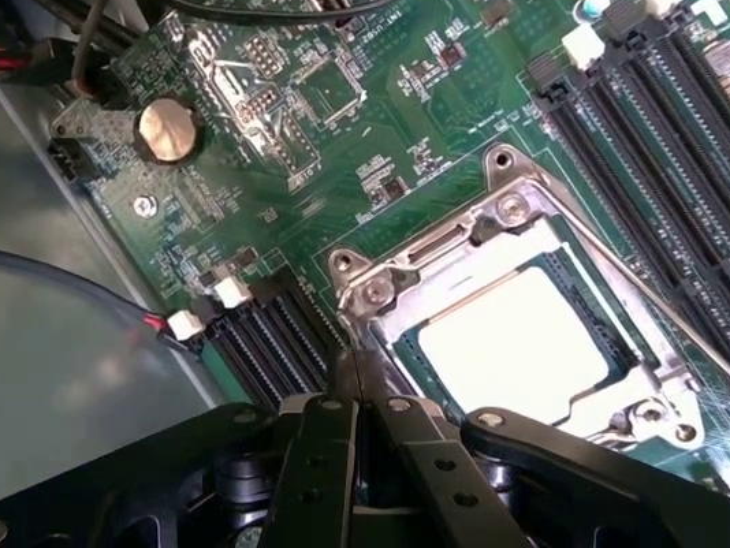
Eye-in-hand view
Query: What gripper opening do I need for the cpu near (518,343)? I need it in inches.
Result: 1.7 inches
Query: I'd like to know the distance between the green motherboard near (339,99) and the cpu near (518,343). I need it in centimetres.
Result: 8.9 centimetres
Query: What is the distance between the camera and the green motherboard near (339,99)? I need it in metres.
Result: 0.162 metres
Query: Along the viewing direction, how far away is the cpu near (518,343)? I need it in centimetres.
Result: 15.4 centimetres
